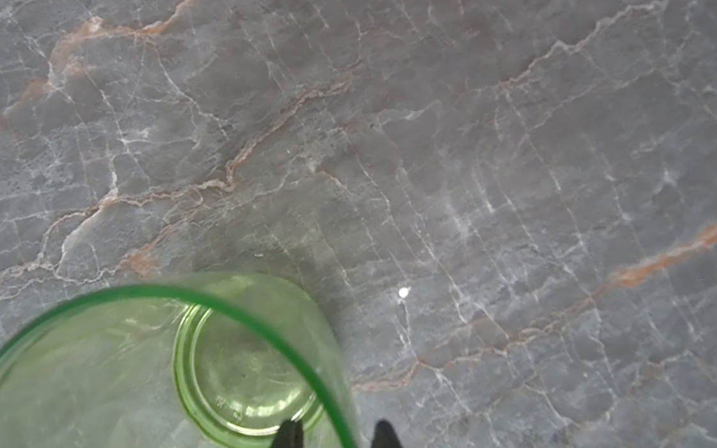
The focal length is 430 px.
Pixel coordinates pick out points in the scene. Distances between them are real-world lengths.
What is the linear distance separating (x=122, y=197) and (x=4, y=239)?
2.06 inches

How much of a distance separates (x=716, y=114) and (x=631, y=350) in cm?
9.0

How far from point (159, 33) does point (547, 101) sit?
157mm

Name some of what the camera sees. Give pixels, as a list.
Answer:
- green glass (121, 441)

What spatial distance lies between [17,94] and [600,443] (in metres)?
0.265

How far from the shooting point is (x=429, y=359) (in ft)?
0.564

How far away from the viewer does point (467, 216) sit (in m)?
0.170

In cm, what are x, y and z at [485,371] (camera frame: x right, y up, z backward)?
(4.8, -5.3, -17.2)

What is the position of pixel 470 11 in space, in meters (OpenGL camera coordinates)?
(0.043, 0.079, -0.167)

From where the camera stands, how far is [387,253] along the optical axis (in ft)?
0.559

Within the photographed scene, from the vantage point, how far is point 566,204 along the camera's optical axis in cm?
17.0

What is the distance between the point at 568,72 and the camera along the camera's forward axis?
168mm

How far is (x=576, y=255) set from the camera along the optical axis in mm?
171

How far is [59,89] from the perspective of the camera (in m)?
0.168

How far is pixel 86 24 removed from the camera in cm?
16.7
